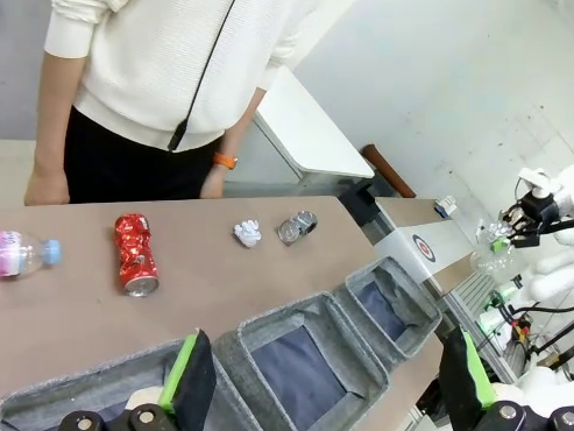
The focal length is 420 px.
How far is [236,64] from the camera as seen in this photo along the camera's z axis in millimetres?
697

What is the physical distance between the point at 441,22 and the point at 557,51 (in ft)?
3.93

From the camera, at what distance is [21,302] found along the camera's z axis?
453mm

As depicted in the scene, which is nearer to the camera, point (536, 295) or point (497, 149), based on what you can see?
point (536, 295)

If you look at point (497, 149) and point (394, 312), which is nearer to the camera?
point (394, 312)

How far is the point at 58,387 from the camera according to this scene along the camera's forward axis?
36.0 centimetres

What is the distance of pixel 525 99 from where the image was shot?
2.99 m

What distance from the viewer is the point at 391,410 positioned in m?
0.78

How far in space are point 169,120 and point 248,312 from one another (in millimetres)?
361

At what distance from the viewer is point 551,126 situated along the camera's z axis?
288.9 cm

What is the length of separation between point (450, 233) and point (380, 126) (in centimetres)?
125.0

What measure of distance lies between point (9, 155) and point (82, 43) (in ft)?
4.62

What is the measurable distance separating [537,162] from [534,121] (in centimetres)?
33.6

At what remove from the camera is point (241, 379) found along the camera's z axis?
545mm

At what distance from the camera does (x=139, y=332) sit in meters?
0.55

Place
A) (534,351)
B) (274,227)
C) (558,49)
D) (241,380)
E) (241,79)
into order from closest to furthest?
(241,380)
(241,79)
(274,227)
(534,351)
(558,49)

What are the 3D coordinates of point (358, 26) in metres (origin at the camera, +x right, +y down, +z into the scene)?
(0.388, -1.061, 2.181)

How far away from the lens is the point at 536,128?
2.97 metres

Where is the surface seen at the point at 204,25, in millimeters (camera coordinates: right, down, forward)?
(-130, -296, 603)

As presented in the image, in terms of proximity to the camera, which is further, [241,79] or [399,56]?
[399,56]

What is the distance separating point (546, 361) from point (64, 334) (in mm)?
2567

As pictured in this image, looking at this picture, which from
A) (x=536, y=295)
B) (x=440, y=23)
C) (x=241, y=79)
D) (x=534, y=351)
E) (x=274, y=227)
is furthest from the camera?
(x=440, y=23)

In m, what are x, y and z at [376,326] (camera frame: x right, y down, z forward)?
(0.181, 0.224, 0.820)
